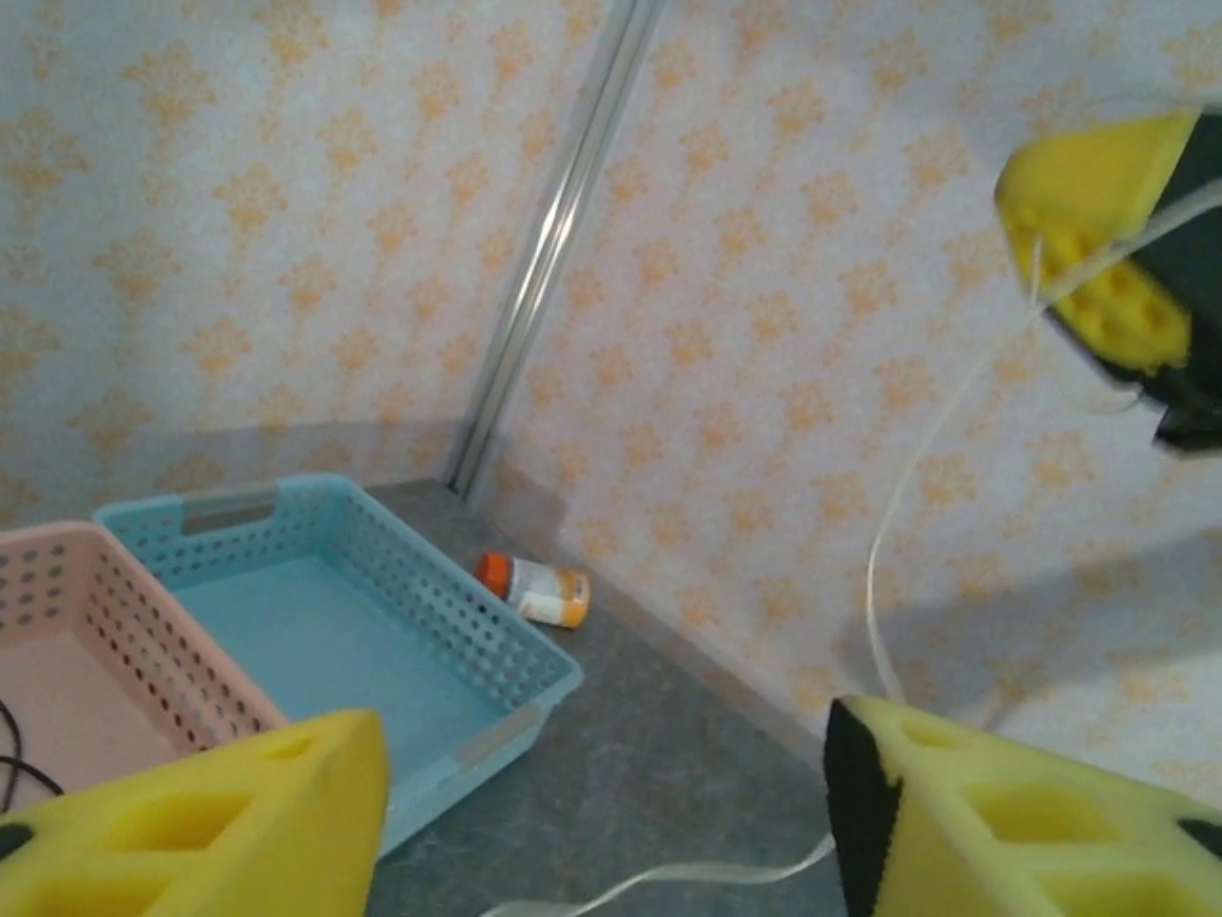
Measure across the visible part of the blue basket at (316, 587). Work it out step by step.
Physical size ≈ 29.1 cm
Edge pixels: (247, 488), (494, 774)
Size in the image = sqrt((494 - 247)^2 + (774 - 488)^2) = 378 px
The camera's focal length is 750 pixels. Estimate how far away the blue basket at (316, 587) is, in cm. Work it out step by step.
Depth = focal length * physical size / size in the image = 750 * 29.1 / 378 = 57.7 cm
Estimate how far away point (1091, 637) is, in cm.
62.9
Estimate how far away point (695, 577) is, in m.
0.816
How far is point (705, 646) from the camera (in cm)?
81.8
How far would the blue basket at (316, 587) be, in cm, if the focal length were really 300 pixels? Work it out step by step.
Depth = focal length * physical size / size in the image = 300 * 29.1 / 378 = 23.1 cm
